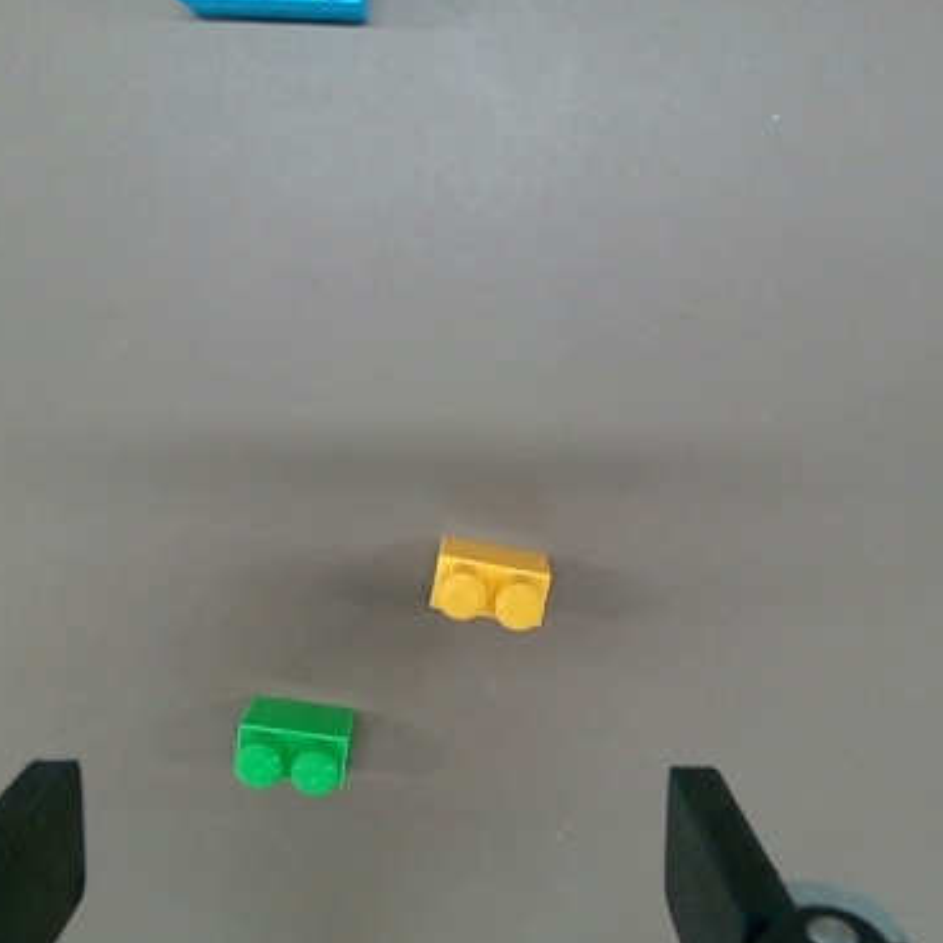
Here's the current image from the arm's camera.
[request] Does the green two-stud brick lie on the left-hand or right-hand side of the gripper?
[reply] left
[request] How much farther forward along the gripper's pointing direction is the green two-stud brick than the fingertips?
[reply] around 37.9 centimetres
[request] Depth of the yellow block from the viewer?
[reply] around 53.7 centimetres
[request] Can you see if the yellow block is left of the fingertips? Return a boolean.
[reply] false
